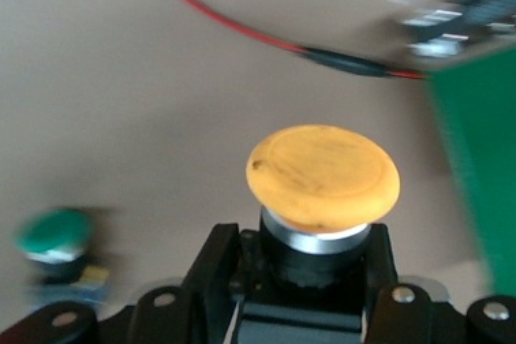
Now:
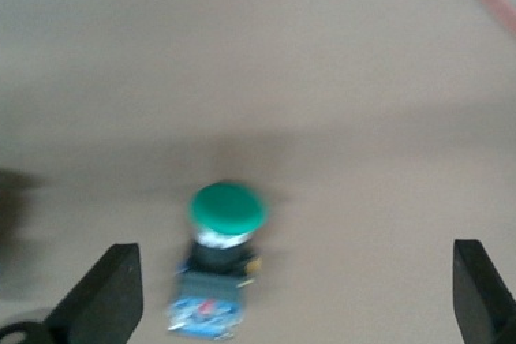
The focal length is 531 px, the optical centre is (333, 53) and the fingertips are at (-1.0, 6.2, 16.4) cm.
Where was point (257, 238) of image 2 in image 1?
[95, 246]
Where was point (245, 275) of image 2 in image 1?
[84, 280]
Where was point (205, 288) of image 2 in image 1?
[59, 296]
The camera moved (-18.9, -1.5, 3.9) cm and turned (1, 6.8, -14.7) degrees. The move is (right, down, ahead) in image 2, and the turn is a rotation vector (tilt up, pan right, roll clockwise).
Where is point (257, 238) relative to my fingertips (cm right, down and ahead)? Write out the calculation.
In image 1: (95, 246)
Lens distortion: small
Corrected for the turn = (95, 246) rotated by (-1, -6.8, 14.7) degrees = (-33, 190)
Shift in x = -33 - 257 = -290 px
Pixels from centre = -33 - 333 = -366 px
Depth = (focal length * move right - pixels from centre * move ahead) / shift = (531 * (-18.9) - (-366) * 3.9) / (-290) = (-10035.9 - (-1427.4)) / (-290) = -8608.5 / (-290) = 29.7 cm
Right of the camera = (x - centre x) * depth / focal length = (257 - 333) * 29.7 / 531 = -4.3 cm
Down from the camera = (y - centre y) * depth / focal length = (238 - 53) * 29.7 / 531 = 10.3 cm
Offset = (right, down, depth) - fingertips = (-4.3, 10.3, 29.7) - (-1.0, 6.2, 16.4) = (-3.3, 4.1, 13.3) cm
Would closing now pinch that exact spot? no
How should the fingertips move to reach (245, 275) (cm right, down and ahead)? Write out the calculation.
In image 1: (84, 280)
Lens distortion: small
Corrected for the turn = (84, 280) rotated by (-1, -6.8, 14.7) degrees = (-56, 223)
Shift in x = -56 - 245 = -301 px
Pixels from centre = -56 - 333 = -389 px
Depth = (focal length * move right - pixels from centre * move ahead) / shift = (531 * (-18.9) - (-389) * 3.9) / (-301) = (-10035.9 - (-1517.1)) / (-301) = -8518.8 / (-301) = 28.3 cm
Right of the camera = (x - centre x) * depth / focal length = (245 - 333) * 28.3 / 531 = -4.7 cm
Down from the camera = (y - centre y) * depth / focal length = (275 - 53) * 28.3 / 531 = 11.8 cm
Offset = (right, down, depth) - fingertips = (-4.7, 11.8, 28.3) - (-1.0, 6.2, 16.4) = (-3.7, 5.6, 11.9) cm
Would closing now pinch that exact spot? no
